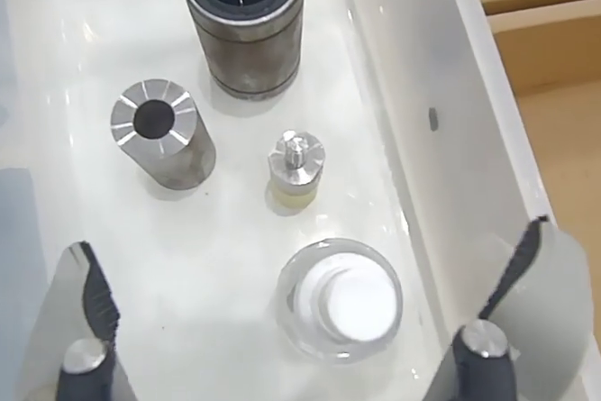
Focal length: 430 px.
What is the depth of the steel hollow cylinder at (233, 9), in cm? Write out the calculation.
True size ≈ 4.6 cm
Endpoints: (189, 9), (302, 9)
Apparent size = 302 − 189 = 113 px
Depth = focal length × true size ÷ apparent size = 430 × 4.6 ÷ 113 = 17.5 cm
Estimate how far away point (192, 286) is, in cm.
22.5
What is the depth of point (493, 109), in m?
0.139
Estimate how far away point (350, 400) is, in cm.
21.7
